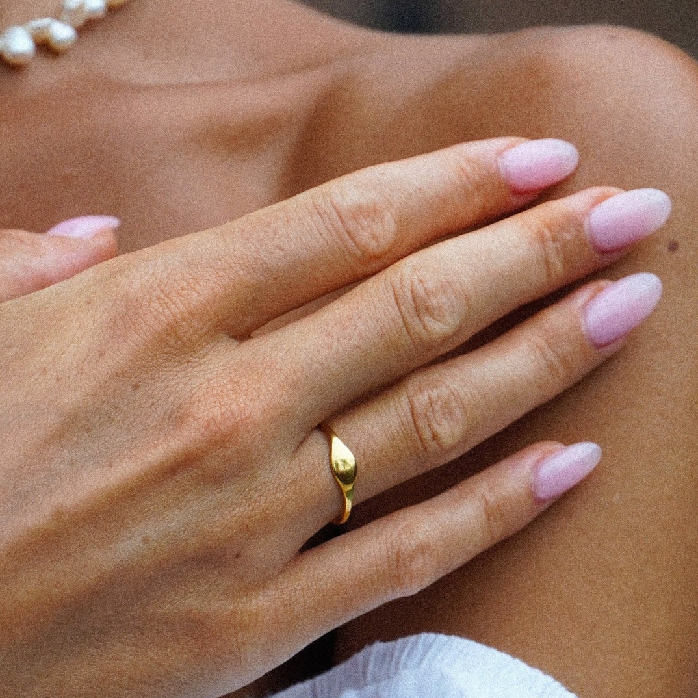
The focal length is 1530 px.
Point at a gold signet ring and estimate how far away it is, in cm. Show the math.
Pixel: (342, 470)
Edges: (327, 424), (348, 519)
Size in pixels = √((348 - 327)² + (519 - 424)²) = 97 px
True size ≈ 1.8 cm
Distance from the camera = focal length × true size / size in pixels = 1530 × 1.8 / 97 = 28.4 cm
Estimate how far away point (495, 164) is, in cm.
29.8
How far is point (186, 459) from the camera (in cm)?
27.5
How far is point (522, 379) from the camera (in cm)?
29.4
